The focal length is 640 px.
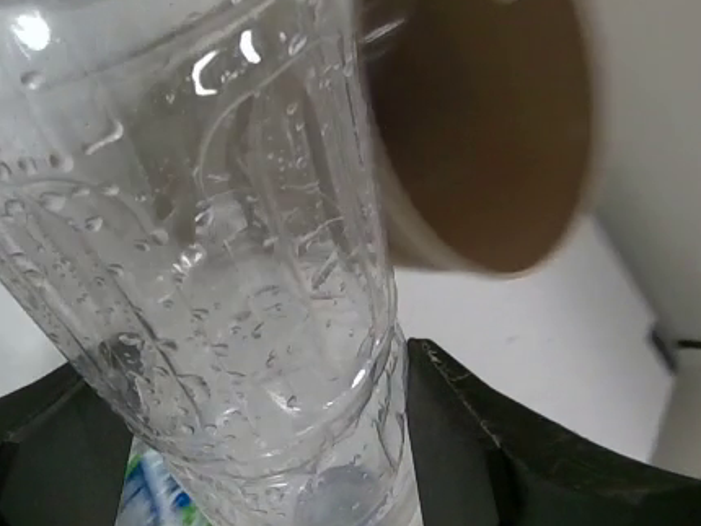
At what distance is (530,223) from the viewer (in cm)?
36.3

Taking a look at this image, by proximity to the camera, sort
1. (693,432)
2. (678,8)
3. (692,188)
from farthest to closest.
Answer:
(693,432) > (692,188) > (678,8)

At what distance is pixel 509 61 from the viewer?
0.399 meters

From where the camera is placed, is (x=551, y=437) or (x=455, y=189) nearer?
(x=551, y=437)

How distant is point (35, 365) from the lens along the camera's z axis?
1.301 feet

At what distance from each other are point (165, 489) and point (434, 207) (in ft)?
0.810

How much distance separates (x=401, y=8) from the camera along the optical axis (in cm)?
39.7

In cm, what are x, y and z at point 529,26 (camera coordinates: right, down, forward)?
(10.3, -13.7, 38.2)

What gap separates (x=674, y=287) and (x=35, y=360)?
33.71 inches

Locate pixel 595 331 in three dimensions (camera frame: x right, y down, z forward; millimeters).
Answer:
(321, 91, 868)

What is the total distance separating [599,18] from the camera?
25.80 inches

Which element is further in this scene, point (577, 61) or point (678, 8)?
point (678, 8)

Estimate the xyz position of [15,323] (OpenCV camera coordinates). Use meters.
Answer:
(-0.214, 0.039, 0.390)

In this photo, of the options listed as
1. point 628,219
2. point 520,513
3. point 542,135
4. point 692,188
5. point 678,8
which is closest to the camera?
point 520,513

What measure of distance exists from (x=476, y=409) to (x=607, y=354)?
857 millimetres

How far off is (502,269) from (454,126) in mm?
138

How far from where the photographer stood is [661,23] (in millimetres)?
635

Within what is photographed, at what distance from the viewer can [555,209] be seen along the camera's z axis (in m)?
0.364

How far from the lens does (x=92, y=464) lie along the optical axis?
0.110m

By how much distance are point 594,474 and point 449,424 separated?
35 mm

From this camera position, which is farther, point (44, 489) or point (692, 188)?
point (692, 188)

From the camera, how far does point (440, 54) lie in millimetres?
417

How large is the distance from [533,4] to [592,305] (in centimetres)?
57.3
